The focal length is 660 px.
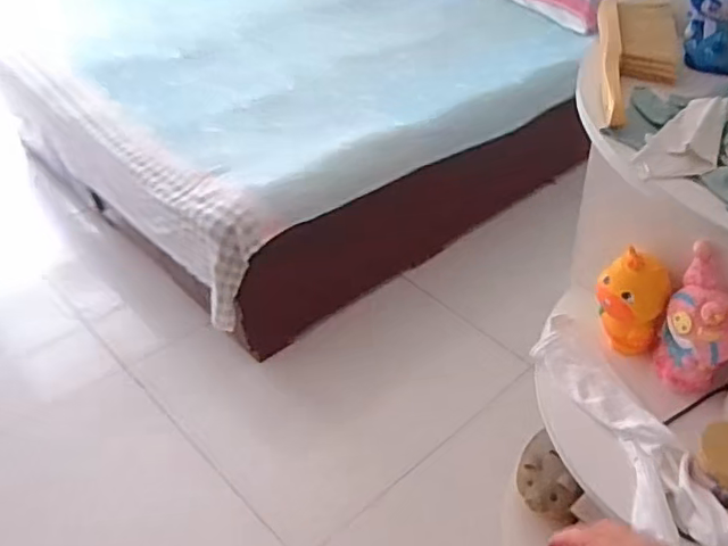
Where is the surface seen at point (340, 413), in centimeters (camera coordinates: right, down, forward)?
(-5.7, 38.4, 183.0)

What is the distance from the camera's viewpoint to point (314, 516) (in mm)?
1596

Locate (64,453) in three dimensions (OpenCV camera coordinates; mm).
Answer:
(-610, 379, 1509)

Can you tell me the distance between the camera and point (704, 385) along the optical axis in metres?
0.940

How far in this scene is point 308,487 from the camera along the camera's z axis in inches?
66.32

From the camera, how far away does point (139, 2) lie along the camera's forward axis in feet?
8.518

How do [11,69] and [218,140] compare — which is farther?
[11,69]

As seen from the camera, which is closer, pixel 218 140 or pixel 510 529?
pixel 510 529

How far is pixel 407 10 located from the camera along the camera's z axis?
8.187ft

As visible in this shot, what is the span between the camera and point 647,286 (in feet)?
3.143

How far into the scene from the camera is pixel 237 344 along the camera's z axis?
6.354 ft

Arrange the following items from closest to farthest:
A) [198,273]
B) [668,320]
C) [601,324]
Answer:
[668,320] → [601,324] → [198,273]

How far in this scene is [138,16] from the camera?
2481 millimetres

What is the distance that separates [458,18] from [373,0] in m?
0.362

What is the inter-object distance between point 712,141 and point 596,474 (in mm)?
517

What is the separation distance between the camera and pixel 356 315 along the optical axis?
6.450 ft

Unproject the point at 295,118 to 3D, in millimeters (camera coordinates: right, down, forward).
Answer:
(-176, -417, 1868)

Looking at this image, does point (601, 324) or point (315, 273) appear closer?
point (601, 324)

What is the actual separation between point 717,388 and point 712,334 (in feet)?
0.434

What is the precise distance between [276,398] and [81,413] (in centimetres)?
48.0

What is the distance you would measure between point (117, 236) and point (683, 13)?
6.248ft

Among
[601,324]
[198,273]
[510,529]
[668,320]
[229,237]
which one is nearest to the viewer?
[668,320]

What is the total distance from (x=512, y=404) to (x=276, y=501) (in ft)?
2.052
